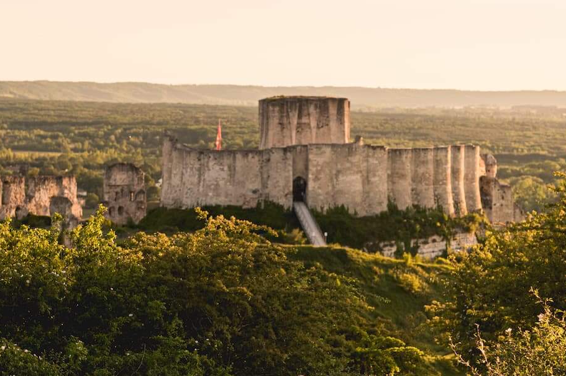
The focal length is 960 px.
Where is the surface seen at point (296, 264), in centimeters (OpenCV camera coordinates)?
(36, 210, 2612)

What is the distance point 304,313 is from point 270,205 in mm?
33325

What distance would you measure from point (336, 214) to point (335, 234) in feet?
5.79

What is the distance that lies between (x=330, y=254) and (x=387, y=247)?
1449cm

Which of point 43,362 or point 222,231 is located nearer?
point 43,362

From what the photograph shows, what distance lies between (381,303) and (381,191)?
22.5 m

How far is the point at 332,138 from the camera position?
2697 inches

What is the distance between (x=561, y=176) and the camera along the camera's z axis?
26.3 meters

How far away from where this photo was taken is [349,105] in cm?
6935

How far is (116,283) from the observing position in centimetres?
2100

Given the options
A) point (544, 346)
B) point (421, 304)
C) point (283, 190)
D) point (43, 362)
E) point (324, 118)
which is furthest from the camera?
point (324, 118)

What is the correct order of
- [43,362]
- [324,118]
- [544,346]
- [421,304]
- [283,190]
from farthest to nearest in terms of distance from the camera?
1. [324,118]
2. [283,190]
3. [421,304]
4. [43,362]
5. [544,346]

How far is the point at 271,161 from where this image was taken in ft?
188

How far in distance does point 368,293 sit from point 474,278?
13462mm

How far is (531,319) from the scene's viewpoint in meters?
21.6

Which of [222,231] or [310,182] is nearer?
[222,231]

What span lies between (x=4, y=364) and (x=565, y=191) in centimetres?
1508

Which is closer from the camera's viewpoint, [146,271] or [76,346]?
[76,346]

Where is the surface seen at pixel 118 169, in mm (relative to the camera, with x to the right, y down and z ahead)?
(-11904, -1345, 69691)

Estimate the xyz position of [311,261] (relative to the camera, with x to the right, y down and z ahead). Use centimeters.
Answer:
(123, 317, 4113)

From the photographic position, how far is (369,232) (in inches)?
2258

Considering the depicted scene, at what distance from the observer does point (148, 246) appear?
23.3 meters

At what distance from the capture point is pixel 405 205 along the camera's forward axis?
6161cm
